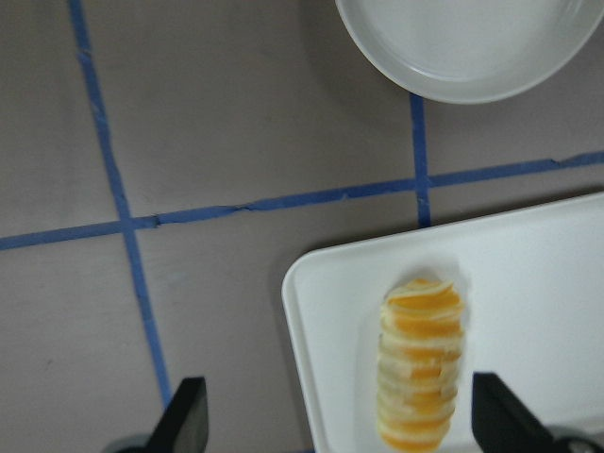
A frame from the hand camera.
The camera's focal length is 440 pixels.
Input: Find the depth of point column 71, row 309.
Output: 364 millimeters.
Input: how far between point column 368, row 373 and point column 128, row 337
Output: 210 millimeters.
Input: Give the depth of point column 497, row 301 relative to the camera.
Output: 373 millimeters.
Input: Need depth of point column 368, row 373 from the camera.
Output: 387 millimeters.
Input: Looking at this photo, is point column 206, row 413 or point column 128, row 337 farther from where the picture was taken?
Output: Point column 128, row 337.
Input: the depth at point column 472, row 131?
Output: 339 millimeters.
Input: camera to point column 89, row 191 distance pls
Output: 341 millimeters.
